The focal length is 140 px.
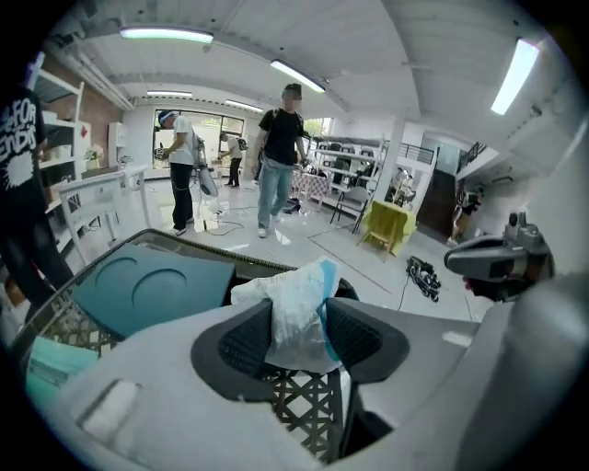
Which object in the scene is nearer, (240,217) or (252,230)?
(252,230)

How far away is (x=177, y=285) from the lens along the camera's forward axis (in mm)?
137

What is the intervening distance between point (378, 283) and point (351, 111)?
409.3 centimetres

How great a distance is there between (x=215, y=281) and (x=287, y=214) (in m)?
2.42

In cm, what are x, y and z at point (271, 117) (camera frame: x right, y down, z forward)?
(-25.1, -116.5, 116.5)

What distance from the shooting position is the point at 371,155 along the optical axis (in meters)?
2.68

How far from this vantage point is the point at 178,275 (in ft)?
0.49

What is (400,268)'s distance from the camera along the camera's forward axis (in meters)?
1.62

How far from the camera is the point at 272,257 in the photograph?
54.75 inches

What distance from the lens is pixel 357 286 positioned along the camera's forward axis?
122.5cm

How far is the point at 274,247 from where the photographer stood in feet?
5.06

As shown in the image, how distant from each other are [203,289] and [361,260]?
1.78 m

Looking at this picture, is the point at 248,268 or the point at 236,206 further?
the point at 236,206

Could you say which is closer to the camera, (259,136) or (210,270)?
(210,270)

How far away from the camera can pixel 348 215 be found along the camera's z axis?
3364 mm

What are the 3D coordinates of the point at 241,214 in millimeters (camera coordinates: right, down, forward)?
(-888, -273, 2143)

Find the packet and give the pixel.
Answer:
[299, 308]

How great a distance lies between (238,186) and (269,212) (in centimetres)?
295.6
